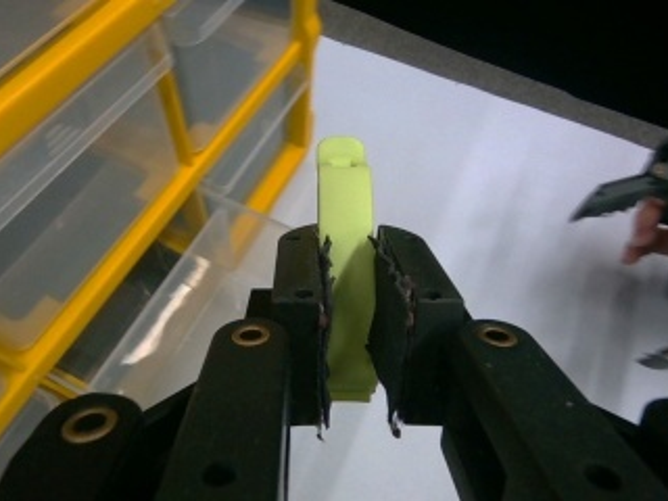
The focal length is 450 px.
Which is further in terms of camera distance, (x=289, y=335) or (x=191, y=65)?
(x=191, y=65)

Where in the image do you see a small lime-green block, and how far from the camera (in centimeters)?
[347,264], 9.5 centimeters

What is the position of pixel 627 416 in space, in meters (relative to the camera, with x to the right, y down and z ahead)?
(0.195, 0.111, 0.312)

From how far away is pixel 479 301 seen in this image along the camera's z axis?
0.34 meters

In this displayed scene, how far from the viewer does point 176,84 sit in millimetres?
193

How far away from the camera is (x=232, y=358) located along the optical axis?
0.07 meters

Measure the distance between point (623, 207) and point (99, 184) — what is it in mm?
275

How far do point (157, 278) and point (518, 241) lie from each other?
0.929 ft

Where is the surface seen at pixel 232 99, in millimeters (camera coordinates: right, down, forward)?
(-56, -83, 247)

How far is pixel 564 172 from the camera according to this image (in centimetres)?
41.7

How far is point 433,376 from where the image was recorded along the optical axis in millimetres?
79

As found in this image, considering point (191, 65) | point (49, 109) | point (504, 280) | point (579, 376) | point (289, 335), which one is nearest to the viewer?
point (289, 335)

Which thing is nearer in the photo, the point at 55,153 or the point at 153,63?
the point at 55,153

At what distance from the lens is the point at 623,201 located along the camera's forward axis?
26.3 centimetres

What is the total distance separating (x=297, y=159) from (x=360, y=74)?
0.486ft

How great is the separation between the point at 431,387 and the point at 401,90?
1.369 feet

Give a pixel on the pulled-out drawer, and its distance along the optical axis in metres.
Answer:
[178, 314], 0.259 metres

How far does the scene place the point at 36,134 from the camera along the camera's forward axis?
5.19 inches

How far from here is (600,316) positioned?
349mm
